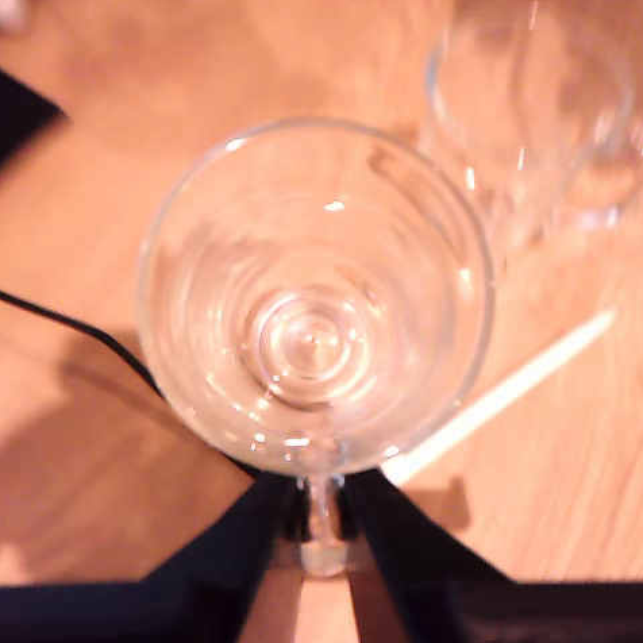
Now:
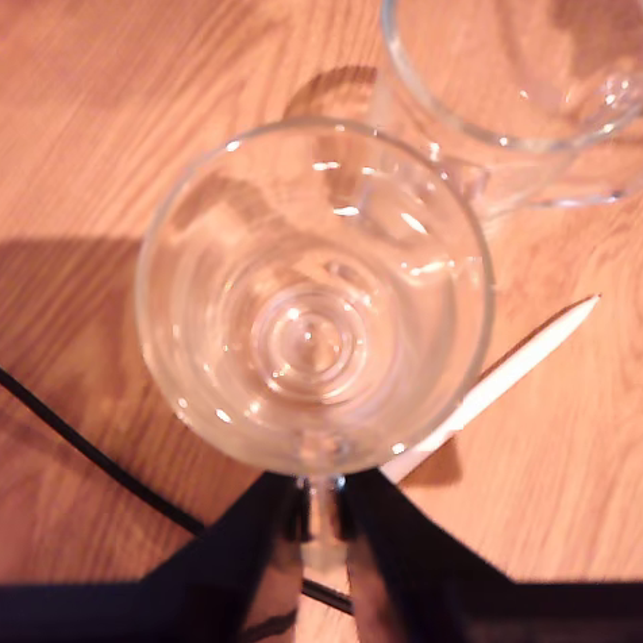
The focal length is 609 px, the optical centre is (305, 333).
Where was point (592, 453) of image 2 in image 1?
[612, 441]
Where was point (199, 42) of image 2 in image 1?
[284, 111]
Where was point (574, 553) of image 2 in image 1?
[596, 525]
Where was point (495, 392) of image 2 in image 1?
[524, 385]
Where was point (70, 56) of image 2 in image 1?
[185, 122]
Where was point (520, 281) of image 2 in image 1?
[548, 297]
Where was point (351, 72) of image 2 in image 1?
[406, 132]
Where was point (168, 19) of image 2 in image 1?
[261, 94]
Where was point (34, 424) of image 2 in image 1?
[145, 396]
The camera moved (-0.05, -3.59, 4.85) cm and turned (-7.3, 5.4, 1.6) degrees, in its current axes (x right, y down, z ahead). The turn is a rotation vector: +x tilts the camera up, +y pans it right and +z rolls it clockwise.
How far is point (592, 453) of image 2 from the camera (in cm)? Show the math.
In image 1: (612, 441)
Lens distortion: small
With the camera's turn undone = (612, 441) rotated by (7.3, -5.4, -1.6) degrees = (541, 352)
Parallax in y = 352 - 453 = -101 px
Pixels from centre = 352 - 333 = 19 px
Depth = (focal length * move down - pixels from centre * move ahead) / parallax = (609 * (-3.59) - 19 * 4.85) / (-101) = (-2186.31 - 92.15) / (-101) = -2278.46 / (-101) = 22.6 cm
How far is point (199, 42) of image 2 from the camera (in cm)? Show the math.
In image 1: (284, 111)
Lens distortion: small
With the camera's turn undone = (284, 111) rotated by (7.3, -5.4, -1.6) degrees = (215, 17)
Parallax in y = 17 - 42 = -25 px
Pixels from centre = 17 - 333 = -316 px
Depth = (focal length * move down - pixels from centre * move ahead) / parallax = (609 * (-3.59) - (-316) * 4.85) / (-25) = (-2186.31 - (-1532.6)) / (-25) = -653.71 / (-25) = 26.1 cm
